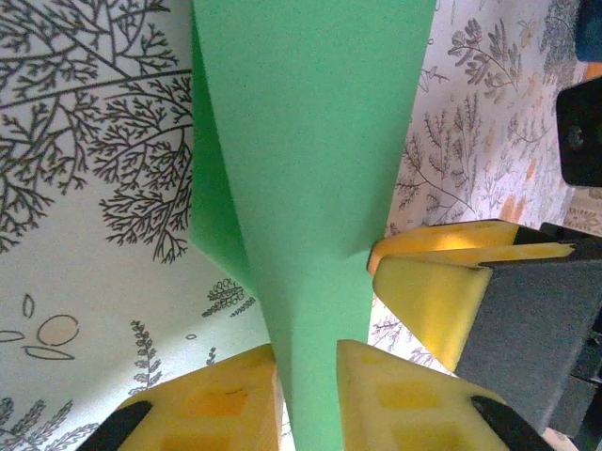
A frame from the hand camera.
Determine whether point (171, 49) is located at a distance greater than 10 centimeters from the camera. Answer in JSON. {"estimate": false}
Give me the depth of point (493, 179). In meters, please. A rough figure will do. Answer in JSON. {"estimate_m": 0.25}
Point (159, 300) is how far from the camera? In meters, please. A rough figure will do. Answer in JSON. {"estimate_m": 0.09}
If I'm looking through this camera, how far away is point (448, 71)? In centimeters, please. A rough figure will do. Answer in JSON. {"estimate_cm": 16}
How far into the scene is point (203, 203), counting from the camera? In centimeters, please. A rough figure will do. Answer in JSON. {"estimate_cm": 9}
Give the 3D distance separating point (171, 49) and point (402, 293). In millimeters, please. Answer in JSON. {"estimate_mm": 100}
